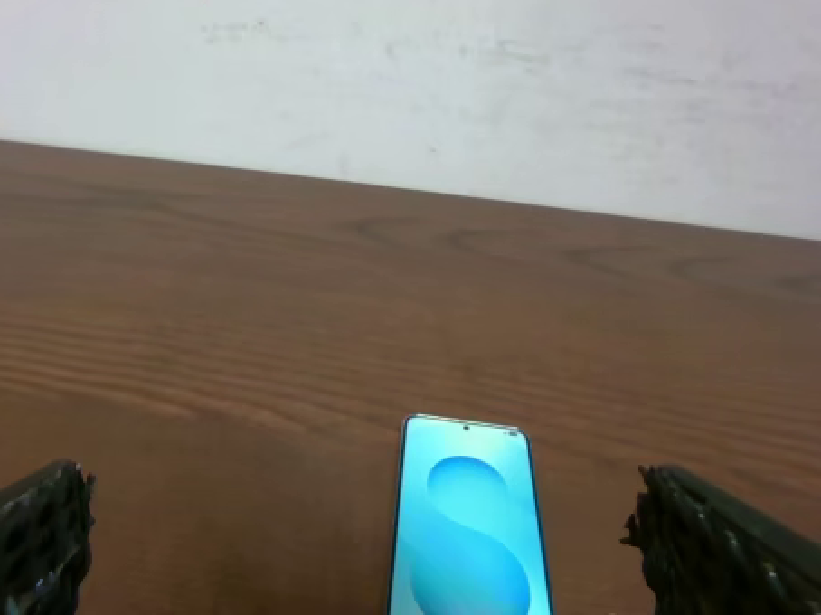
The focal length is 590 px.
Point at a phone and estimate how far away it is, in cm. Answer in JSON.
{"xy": [469, 568], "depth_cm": 25.5}
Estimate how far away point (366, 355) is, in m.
0.386
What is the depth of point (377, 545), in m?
0.272
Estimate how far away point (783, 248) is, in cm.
59.1
